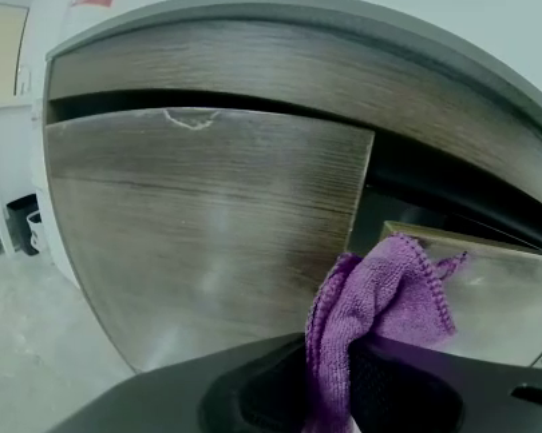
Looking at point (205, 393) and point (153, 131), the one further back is point (153, 131).
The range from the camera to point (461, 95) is 3.1 in.
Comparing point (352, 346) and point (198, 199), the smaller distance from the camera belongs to point (352, 346).
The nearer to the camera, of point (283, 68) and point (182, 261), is point (283, 68).
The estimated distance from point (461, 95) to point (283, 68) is 4.3 in.
